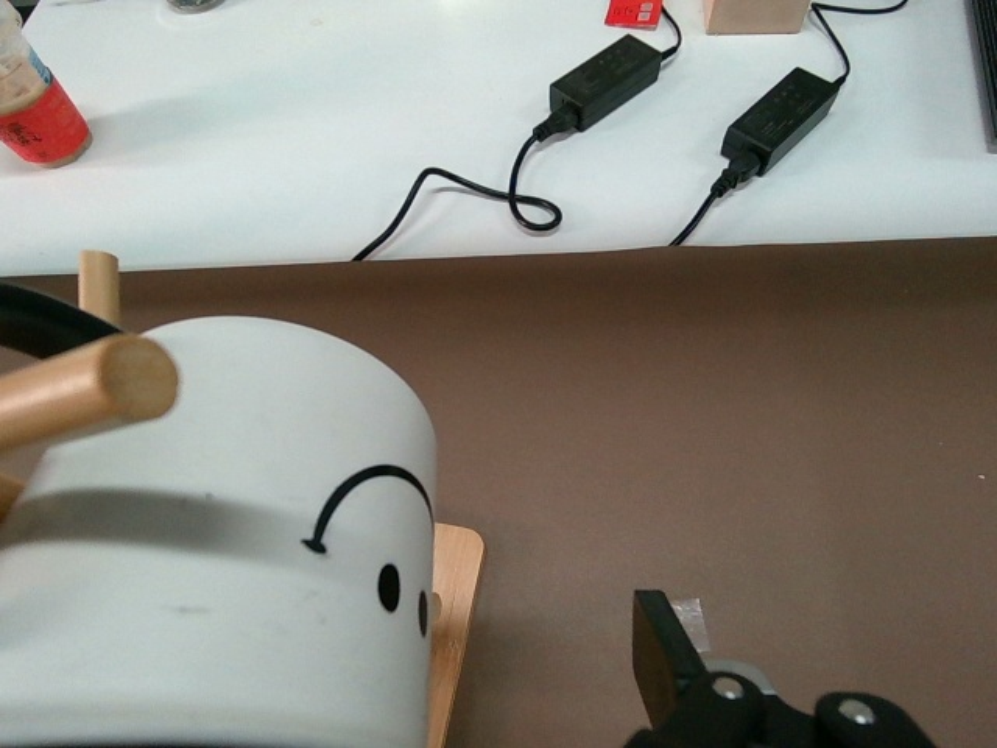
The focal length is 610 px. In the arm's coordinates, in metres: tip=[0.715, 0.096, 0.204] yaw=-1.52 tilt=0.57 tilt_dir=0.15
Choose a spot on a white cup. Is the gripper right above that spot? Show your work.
White cup: pixel (172, 614)
Going straight down, the gripper lands at: (465, 609)
Gap right in the image ~ -0.034 m
Gap up in the image ~ -0.009 m
Image right, in the arm's axes = (cos(yaw), sin(yaw)) = (cos(-1.52), sin(-1.52)) = (0.051, -0.999)
Image up, in the arm's axes = (-sin(yaw), cos(yaw)) = (0.999, 0.051)
Move = gap right * image right + gap up * image up = -0.034 * (0.051, -0.999) + (-0.009) * (0.999, 0.051) = (-0.011, 0.034) m
Goal = tip + move = (0.715, 0.096) + (-0.011, 0.034) = (0.704, 0.130) m
Distance to move = sqrt((-0.011)**2 + 0.034**2) = 0.036 m
Lined up (within 0.02 m)? 0.036 >= 0.02, so no
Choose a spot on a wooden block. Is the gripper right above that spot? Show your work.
Wooden block: pixel (458, 549)
Going straight down, the gripper lands at: (465, 609)
Gap right in the image ~ -0.032 m
Gap up in the image ~ 0.059 m
Image right, in the arm's axes = (cos(yaw), sin(yaw)) = (cos(-1.52), sin(-1.52)) = (0.051, -0.999)
Image up, in the arm's axes = (-sin(yaw), cos(yaw)) = (0.999, 0.051)
Move = gap right * image right + gap up * image up = -0.032 * (0.051, -0.999) + 0.059 * (0.999, 0.051) = (0.057, 0.035) m
Goal = tip + move = (0.715, 0.096) + (0.057, 0.035) = (0.772, 0.131) m
Distance to move = sqrt(0.057**2 + 0.035**2) = 0.067 m
Lined up (within 0.02 m)? 0.067 >= 0.02, so no
